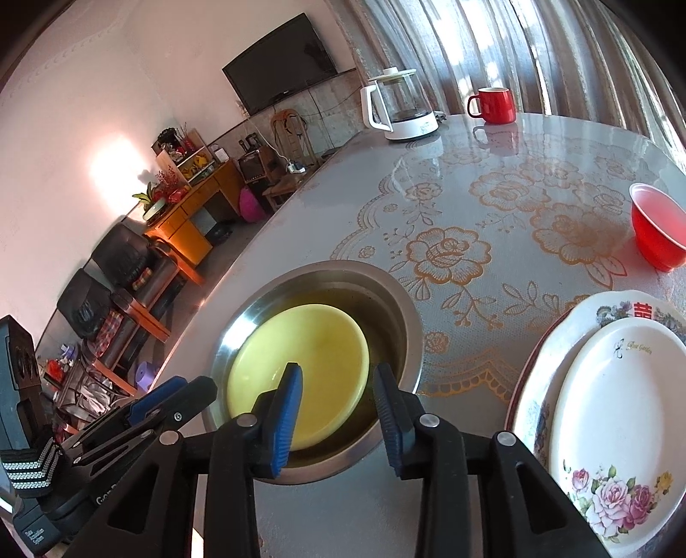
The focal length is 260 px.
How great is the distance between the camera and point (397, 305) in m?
0.169

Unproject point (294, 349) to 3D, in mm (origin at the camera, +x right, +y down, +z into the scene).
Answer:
(-37, 43, 225)

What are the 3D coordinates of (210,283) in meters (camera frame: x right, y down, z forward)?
(-1.167, -0.148, 2.240)

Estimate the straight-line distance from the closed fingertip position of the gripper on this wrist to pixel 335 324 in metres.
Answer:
0.072

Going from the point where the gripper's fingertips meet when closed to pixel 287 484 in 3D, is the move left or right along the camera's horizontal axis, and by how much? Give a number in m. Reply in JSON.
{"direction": "left", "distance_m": 0.028}

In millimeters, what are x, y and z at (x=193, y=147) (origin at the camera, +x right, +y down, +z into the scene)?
(-1713, -1815, 2419)

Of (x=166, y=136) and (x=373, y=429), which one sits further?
(x=166, y=136)

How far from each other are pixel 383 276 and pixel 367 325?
0.133ft

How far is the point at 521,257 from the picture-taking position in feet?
0.681

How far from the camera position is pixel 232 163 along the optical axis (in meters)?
2.481

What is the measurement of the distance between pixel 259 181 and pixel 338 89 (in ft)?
3.952

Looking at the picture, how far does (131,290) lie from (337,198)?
8.282ft

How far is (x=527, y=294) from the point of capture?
183 mm

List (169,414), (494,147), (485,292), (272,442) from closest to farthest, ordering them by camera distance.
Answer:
(272,442)
(169,414)
(485,292)
(494,147)

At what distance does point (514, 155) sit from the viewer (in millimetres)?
324

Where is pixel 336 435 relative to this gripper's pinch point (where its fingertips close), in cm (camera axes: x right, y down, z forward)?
(-0.1, 4.4, 1.3)

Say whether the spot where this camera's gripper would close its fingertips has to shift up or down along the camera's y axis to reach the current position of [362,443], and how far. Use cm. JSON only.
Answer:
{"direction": "down", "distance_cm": 3.6}

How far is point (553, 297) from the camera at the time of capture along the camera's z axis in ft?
0.552

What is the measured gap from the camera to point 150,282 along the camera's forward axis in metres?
2.018

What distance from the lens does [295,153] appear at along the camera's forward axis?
2.086 metres

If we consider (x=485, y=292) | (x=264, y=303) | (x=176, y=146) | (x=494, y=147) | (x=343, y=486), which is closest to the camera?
(x=343, y=486)

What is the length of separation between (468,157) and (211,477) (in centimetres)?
50.4

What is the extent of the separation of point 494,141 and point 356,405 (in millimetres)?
529

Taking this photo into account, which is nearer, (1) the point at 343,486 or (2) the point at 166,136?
(1) the point at 343,486

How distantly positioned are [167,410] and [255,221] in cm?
282.7

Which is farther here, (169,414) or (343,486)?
(343,486)

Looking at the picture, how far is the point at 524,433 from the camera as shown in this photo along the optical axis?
9.4cm
